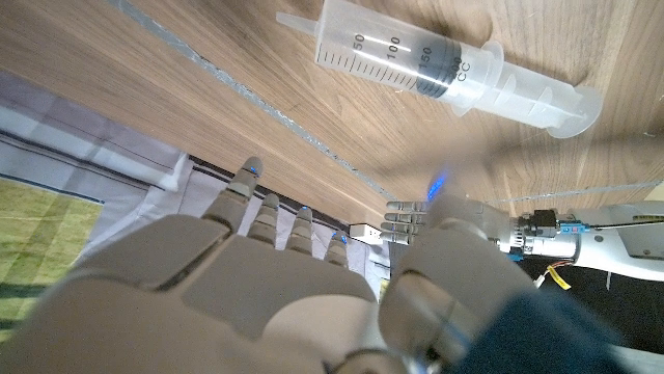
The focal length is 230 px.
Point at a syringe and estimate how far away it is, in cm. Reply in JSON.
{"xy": [375, 47], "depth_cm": 19.0}
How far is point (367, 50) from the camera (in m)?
0.19
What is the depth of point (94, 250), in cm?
35.1
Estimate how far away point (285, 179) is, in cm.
54.8
